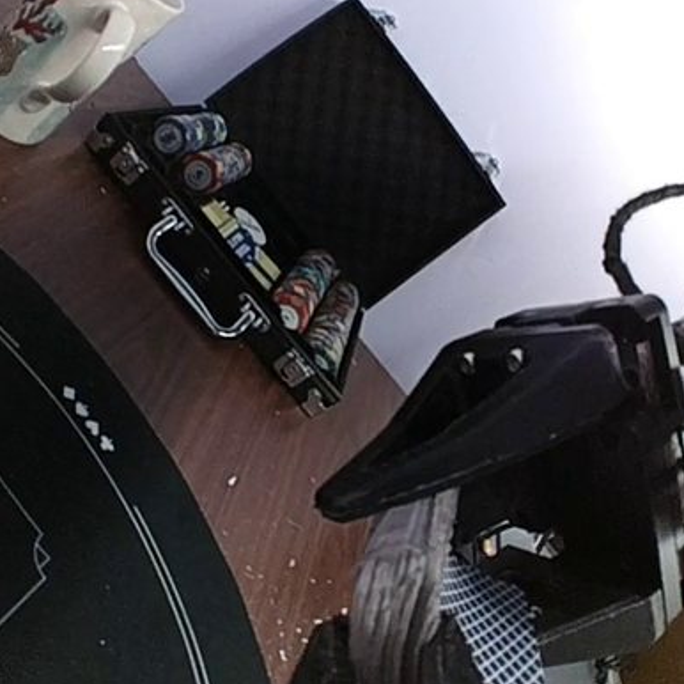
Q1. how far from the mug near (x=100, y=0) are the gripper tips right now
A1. Roughly 35 cm.

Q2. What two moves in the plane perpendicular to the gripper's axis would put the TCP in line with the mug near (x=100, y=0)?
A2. Left 17 cm, then up 15 cm.

